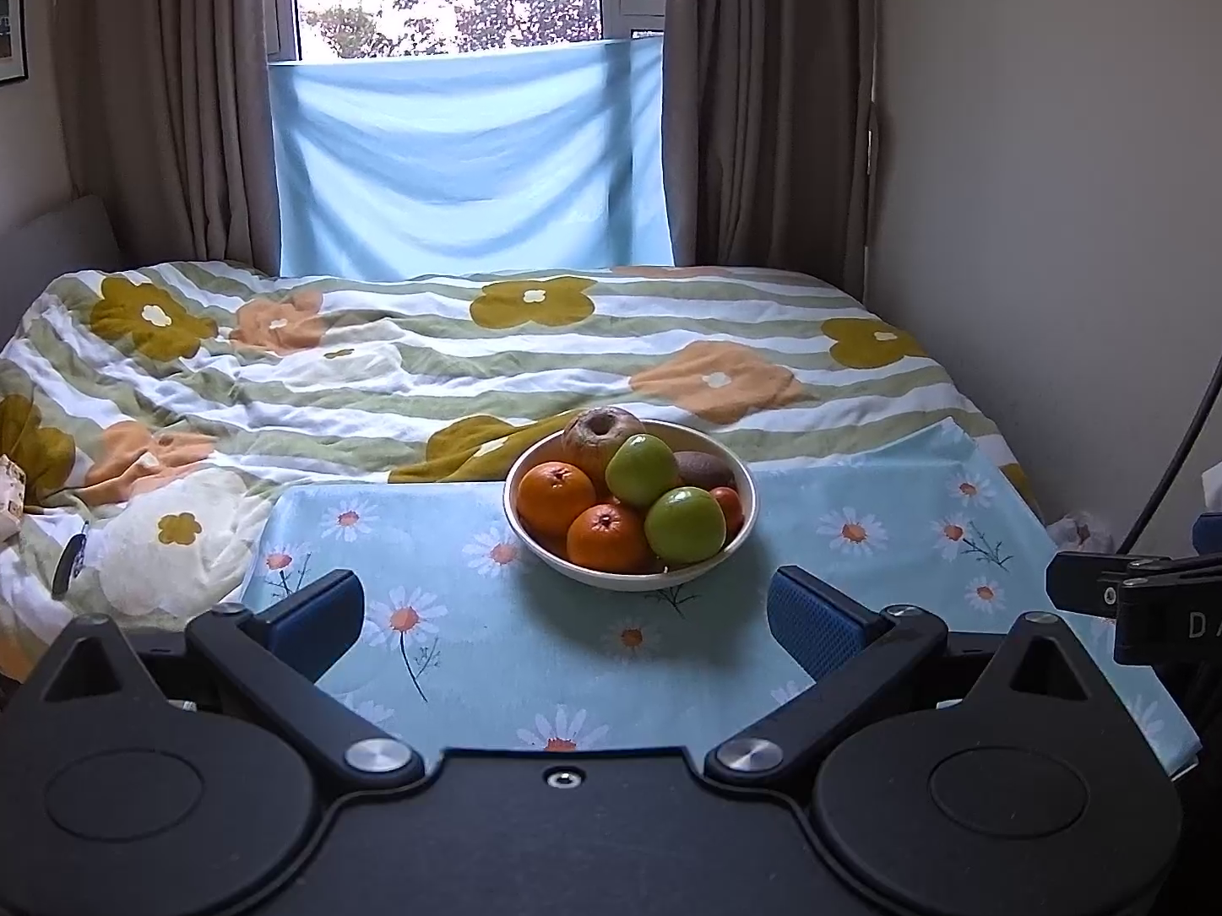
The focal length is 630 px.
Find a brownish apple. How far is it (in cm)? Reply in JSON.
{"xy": [595, 435], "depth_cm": 50.1}
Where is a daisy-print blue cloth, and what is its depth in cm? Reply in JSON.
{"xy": [482, 648], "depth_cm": 40.4}
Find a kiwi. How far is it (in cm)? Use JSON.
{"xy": [703, 465], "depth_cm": 50.0}
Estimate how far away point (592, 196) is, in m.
1.678
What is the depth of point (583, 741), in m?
0.343
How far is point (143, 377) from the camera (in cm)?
104.2
